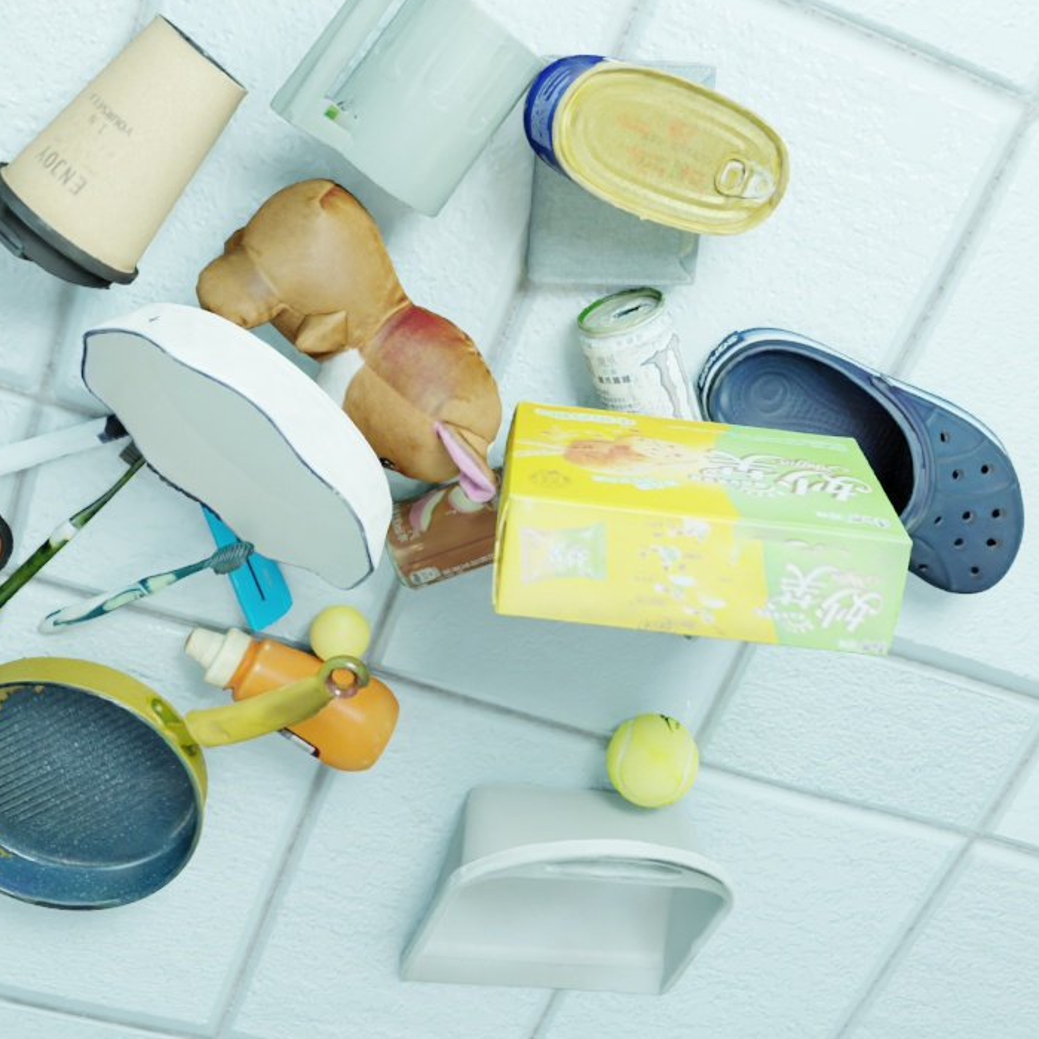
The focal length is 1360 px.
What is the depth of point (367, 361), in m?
0.704
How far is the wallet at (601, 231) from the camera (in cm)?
78.8
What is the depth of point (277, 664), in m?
0.883
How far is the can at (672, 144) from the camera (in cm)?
73.5
